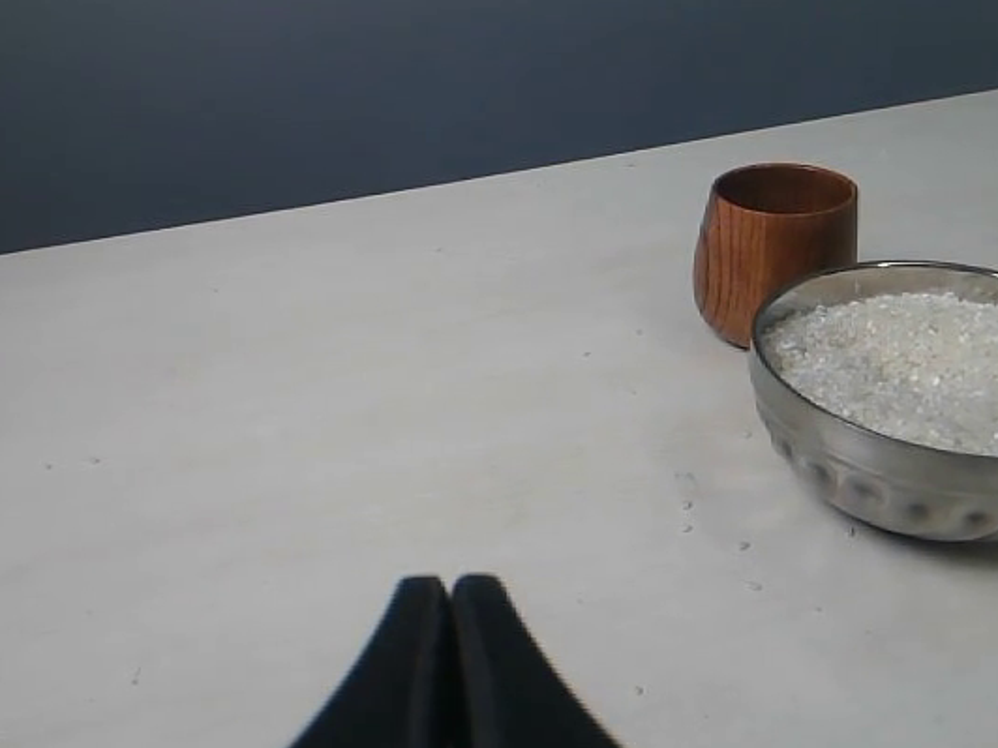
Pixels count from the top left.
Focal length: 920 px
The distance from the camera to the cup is 16.8 inches.
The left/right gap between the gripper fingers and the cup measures 6.1 inches to the right.
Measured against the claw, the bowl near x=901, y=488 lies right.
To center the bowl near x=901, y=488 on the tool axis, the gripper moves 6.1 inches to the right and 2.6 inches down.
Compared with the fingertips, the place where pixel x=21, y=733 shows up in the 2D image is lower.
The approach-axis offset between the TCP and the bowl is 7.3 inches.
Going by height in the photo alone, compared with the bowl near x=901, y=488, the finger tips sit lower.
